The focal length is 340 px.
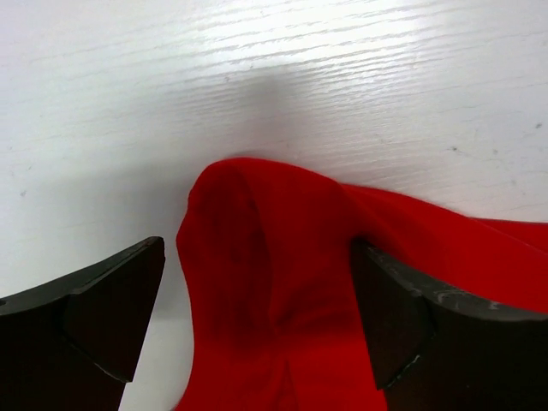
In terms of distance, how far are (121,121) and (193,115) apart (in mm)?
32

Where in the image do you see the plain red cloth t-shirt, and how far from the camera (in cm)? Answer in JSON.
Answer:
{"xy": [291, 223], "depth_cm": 14.5}

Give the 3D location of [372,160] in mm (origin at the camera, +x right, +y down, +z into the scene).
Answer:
(48, -22, 152)

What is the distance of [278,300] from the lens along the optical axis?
161 millimetres

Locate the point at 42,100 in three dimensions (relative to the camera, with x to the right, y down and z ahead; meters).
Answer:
(-0.097, -0.047, 0.143)

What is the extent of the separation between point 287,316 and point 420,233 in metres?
0.074

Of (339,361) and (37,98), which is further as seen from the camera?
(339,361)

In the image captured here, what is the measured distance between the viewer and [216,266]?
0.158 m

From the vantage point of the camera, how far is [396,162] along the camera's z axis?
152mm

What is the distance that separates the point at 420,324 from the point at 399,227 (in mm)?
74

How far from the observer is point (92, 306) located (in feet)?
0.302

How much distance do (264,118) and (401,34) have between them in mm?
65

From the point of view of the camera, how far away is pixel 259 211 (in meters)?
0.146

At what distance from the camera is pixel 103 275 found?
0.326 ft

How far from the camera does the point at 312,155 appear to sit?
152 mm

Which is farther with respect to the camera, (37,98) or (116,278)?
(37,98)

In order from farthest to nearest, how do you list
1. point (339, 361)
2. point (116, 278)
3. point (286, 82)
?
point (339, 361), point (286, 82), point (116, 278)

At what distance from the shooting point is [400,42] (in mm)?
136
